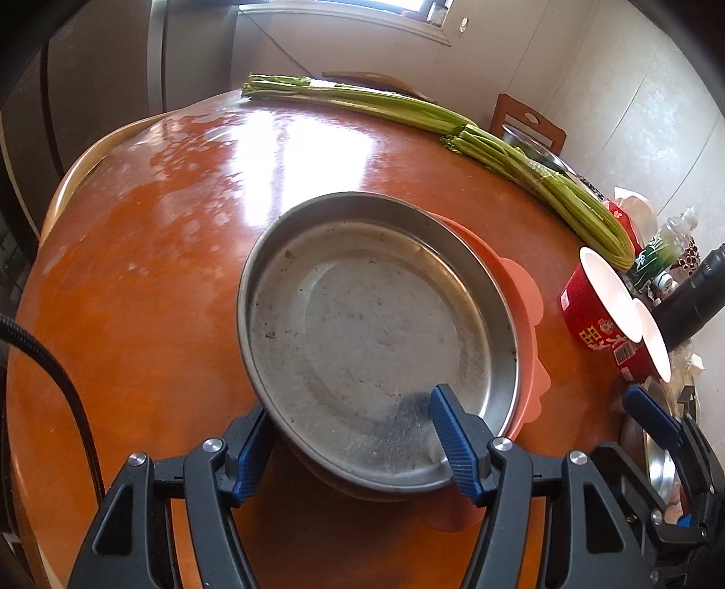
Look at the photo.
In this image, the depth of pixel (209,168) is roughly 21 cm.
In this image, the depth of pixel (271,356) is roughly 10 cm.
Pixel (256,340) lies at roughly 10 cm from the camera.
The camera is separated from pixel (420,431) by 11 cm.
Between pixel (155,169) and pixel (271,356), the distance is 26 cm.
